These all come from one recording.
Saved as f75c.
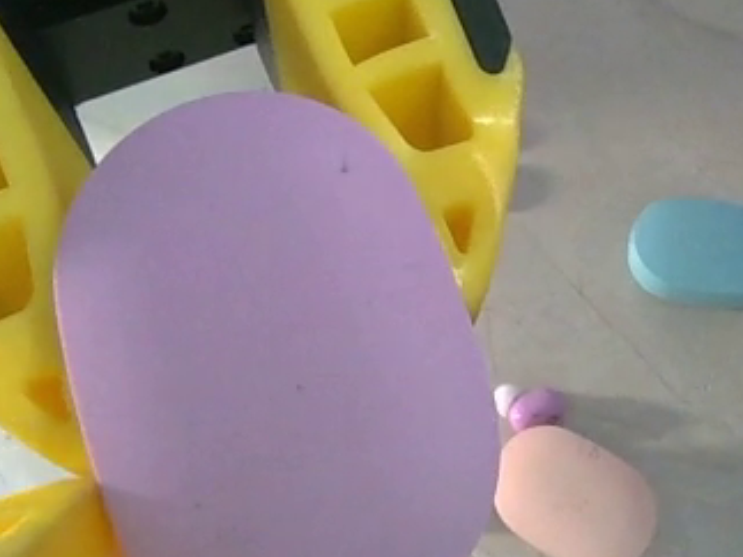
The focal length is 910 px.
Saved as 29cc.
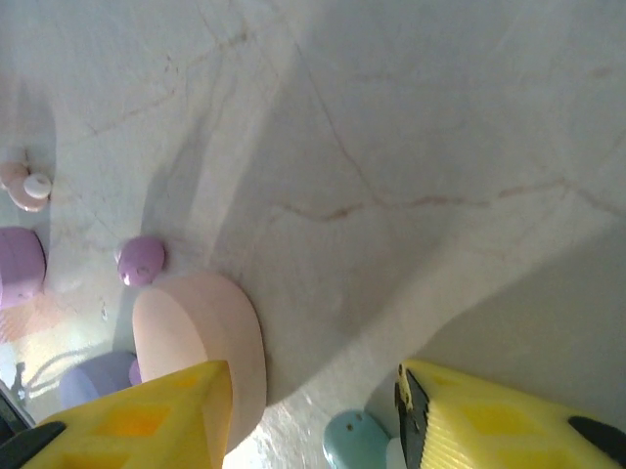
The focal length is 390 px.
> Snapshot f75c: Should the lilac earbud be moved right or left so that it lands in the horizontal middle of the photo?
left
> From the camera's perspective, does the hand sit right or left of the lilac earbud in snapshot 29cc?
right
